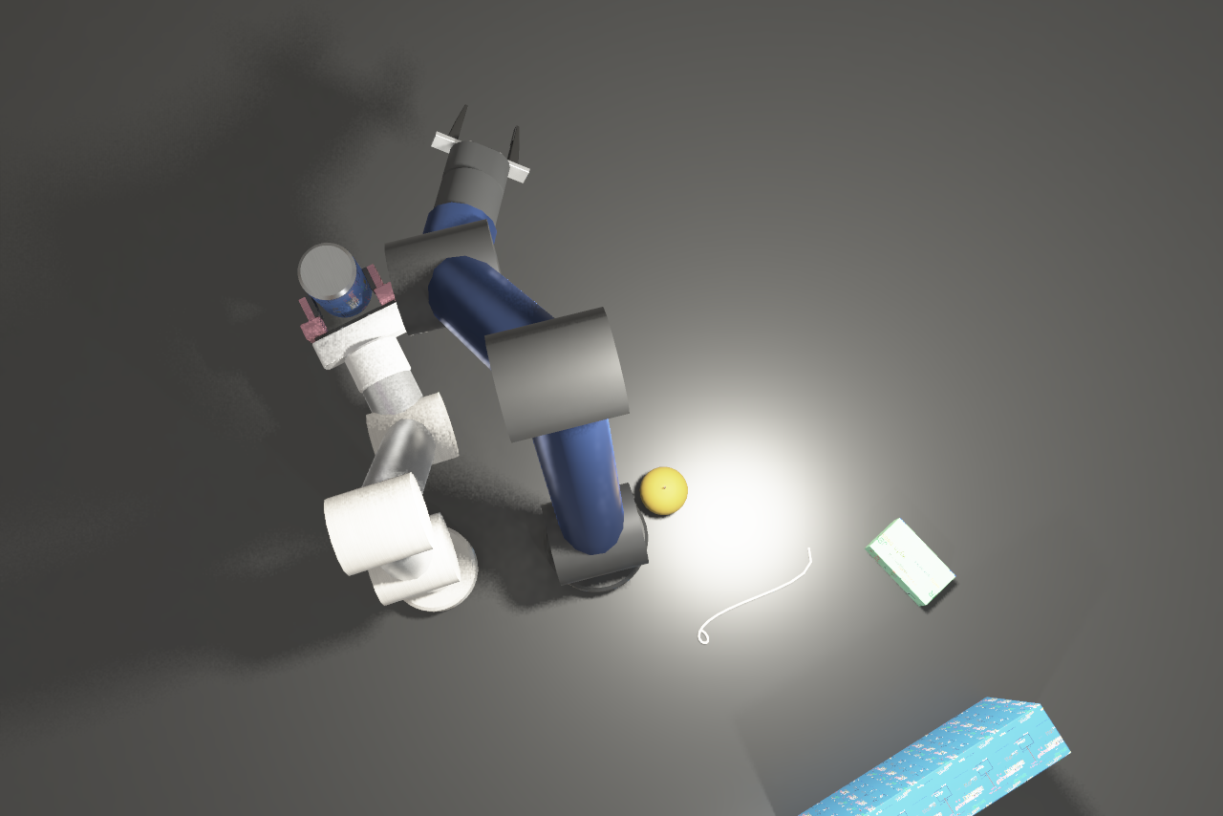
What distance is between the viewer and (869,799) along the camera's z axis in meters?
1.335

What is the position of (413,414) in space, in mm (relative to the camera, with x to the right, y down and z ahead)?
(-226, 7, 1395)

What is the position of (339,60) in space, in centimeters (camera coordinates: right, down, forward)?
(-36.8, -47.0, 166.1)

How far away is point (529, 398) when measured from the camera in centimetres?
102.9

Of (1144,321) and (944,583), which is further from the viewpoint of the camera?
(1144,321)

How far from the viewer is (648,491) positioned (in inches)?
58.88

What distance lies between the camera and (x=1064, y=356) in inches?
62.03

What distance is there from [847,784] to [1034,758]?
25.7 cm

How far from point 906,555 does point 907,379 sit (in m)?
0.231

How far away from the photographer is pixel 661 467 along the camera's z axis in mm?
1511

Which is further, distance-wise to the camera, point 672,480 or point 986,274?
point 986,274

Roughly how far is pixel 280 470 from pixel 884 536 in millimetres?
758

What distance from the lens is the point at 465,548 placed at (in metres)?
1.497

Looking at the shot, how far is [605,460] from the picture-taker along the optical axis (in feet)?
3.928

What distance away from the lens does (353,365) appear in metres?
1.410

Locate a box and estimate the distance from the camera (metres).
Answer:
(910,562), 1.490 metres

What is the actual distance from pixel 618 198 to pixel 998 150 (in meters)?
0.510
